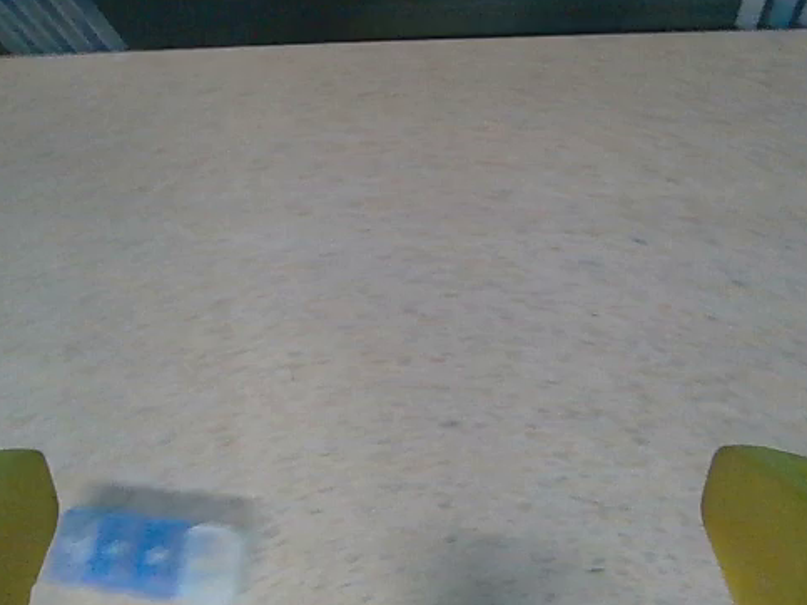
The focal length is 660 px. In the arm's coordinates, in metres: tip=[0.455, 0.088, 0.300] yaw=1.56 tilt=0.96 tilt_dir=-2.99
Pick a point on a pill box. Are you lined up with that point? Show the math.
Pill box: at (147, 554)
Spot straight below the gripper: (502, 555)
Error right in the image ~ -0.196 m
Error up in the image ~ 0.002 m
Image right, in the arm's axes = (cos(yaw), sin(yaw)) = (cos(1.56), sin(1.56)) = (0.011, 1.000)
Image up, in the arm's axes = (-sin(yaw), cos(yaw)) = (-1.000, 0.011)
Move = error right * image right + error up * image up = -0.196 * (0.011, 1.000) + 0.002 * (-1.000, 0.011) = (-0.004, -0.196) m
Target = tip + move = (0.455, 0.088) + (-0.004, -0.196) = (0.451, -0.108) m
Length of the move = sqrt((-0.004)**2 + (-0.196)**2) = 0.196 m
Lined up (within 0.02 m)? 0.196 >= 0.02, so no
